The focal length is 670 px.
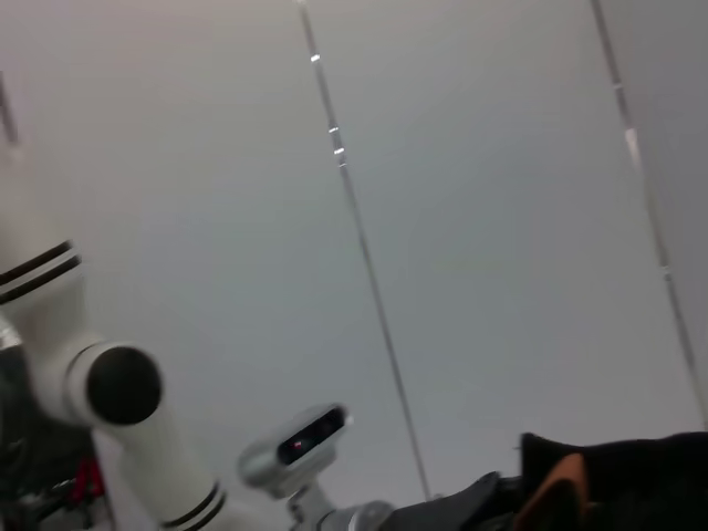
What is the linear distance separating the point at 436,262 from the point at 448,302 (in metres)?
0.058

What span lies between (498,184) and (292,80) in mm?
319

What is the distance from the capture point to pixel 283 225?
2.988 ft

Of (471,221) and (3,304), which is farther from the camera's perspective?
(471,221)

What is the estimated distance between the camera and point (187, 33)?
0.908 metres

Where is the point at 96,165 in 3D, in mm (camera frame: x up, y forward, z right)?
(134, 889, -348)

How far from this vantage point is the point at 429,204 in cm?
93.3

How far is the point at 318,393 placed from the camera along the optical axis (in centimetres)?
90.8

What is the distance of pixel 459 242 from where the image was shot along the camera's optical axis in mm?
934

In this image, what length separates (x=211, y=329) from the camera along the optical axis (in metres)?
0.897

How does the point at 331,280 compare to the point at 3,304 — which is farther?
the point at 331,280

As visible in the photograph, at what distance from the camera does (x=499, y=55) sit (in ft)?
3.114

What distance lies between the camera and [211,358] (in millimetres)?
896

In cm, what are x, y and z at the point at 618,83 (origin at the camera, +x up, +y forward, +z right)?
(25.9, 95.1, 36.2)

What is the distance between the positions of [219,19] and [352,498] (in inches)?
26.29

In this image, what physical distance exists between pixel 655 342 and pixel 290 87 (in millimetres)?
619

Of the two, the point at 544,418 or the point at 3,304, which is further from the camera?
the point at 544,418
